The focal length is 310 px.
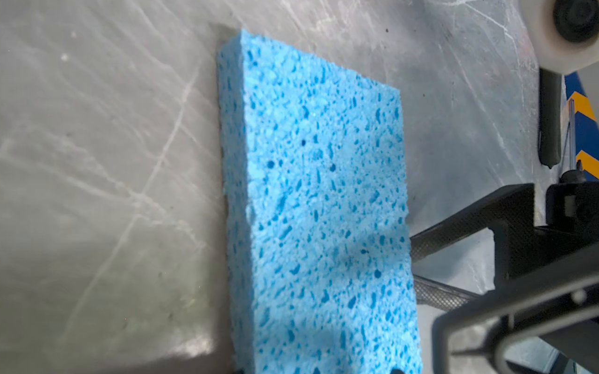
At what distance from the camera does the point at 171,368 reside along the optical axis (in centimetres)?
8.4

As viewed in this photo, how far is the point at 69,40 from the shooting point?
7.9 centimetres

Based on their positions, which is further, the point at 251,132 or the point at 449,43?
the point at 449,43

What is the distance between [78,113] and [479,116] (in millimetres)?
235

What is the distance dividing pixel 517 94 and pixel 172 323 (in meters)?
0.322

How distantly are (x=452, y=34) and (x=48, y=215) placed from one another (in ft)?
0.748

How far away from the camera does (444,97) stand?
191mm

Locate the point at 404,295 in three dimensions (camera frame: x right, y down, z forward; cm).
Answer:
(4.1, 4.0, 11.6)

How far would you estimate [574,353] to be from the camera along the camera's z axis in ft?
0.284

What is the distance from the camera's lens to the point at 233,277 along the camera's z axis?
0.094 metres

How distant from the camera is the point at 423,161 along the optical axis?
170mm

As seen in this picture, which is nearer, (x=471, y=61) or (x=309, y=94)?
(x=309, y=94)

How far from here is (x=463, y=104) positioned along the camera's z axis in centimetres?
20.6

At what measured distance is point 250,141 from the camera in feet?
0.288

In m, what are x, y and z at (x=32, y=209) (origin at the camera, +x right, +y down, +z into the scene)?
(-0.057, 0.005, 0.071)

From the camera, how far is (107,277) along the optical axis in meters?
0.078

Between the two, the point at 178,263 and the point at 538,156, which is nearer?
the point at 178,263

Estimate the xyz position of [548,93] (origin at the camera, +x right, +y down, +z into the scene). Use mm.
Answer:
(259, -90, 316)

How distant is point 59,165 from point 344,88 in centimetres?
8.2

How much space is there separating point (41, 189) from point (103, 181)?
0.012 m

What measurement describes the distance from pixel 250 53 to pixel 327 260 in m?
0.061

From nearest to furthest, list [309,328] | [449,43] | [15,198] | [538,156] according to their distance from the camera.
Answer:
[15,198]
[309,328]
[449,43]
[538,156]

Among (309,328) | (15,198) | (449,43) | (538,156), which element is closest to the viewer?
(15,198)
